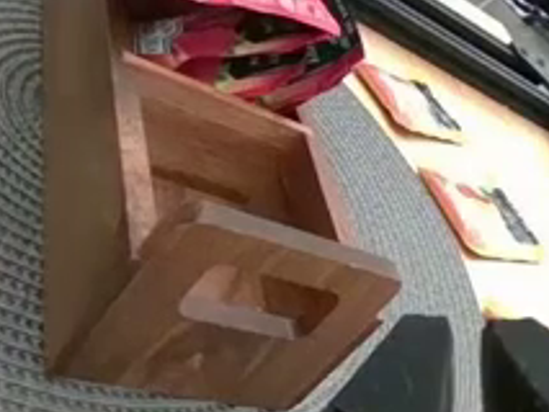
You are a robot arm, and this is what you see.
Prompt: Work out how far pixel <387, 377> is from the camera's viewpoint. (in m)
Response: 0.080 metres

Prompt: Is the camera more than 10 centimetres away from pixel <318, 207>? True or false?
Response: true

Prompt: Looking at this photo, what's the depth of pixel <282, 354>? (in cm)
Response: 23.1 centimetres

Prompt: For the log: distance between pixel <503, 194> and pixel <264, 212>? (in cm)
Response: 23.6 centimetres

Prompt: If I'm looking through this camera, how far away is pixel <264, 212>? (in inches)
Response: 11.3 inches

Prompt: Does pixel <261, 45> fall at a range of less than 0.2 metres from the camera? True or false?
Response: false

